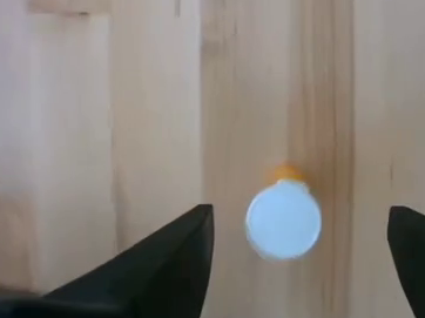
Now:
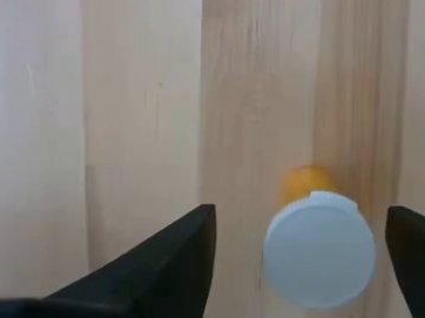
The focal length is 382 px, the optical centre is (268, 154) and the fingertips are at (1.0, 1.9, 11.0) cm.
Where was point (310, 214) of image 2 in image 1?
[275, 195]
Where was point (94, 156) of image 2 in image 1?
[119, 160]
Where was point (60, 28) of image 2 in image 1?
[93, 68]
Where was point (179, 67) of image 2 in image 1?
[183, 95]
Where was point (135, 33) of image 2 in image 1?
[150, 71]
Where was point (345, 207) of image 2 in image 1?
[301, 189]
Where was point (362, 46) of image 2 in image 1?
[321, 71]
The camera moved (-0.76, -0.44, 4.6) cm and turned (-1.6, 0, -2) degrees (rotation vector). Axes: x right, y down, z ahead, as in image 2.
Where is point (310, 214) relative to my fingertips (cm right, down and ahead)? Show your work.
Same point in image 1: (275, 195)
Lens distortion: small
With the camera's turn undone = (275, 195) rotated by (1.6, 0, 2) degrees = (274, 184)
Shift in x = 274 - 310 = -36 px
Pixels from centre = 274 - 268 = 6 px
Depth = (focal length * move right - pixels from centre * move ahead) / shift = (382 * (-0.76) - 6 * 4.6) / (-36) = (-290.32 - 27.6) / (-36) = -317.92 / (-36) = 8.8 cm
Right of the camera = (x - centre x) * depth / focal length = (310 - 268) * 8.8 / 382 = 1.0 cm
Down from the camera = (y - centre y) * depth / focal length = (214 - 154) * 8.8 / 382 = 1.4 cm
From the fingertips = (right, down, depth) - fingertips = (1.0, 1.4, 8.8) - (1.0, 1.9, 11.0) = (0.0, -0.5, -2.2) cm
Would closing now pinch that exact spot? maybe
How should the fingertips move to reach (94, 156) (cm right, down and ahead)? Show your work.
Same point in image 1: (119, 160)
Lens distortion: small
With the camera's turn undone = (119, 160) rotated by (1.6, 0, 2) degrees = (119, 144)
Shift in x = 119 - 94 = 25 px
Pixels from centre = 119 - 268 = -149 px
Depth = (focal length * move right - pixels from centre * move ahead) / shift = (382 * (-0.76) - (-149) * 4.6) / 25 = (-290.32 - (-685.4)) / 25 = 395.08 / 25 = 15.8 cm
Right of the camera = (x - centre x) * depth / focal length = (94 - 268) * 15.8 / 382 = -7.2 cm
Down from the camera = (y - centre y) * depth / focal length = (156 - 154) * 15.8 / 382 = 0.1 cm
From the fingertips = (right, down, depth) - fingertips = (-7.2, 0.1, 15.8) - (1.0, 1.9, 11.0) = (-8.2, -1.8, 4.8) cm
Would closing now pinch that exact spot? no
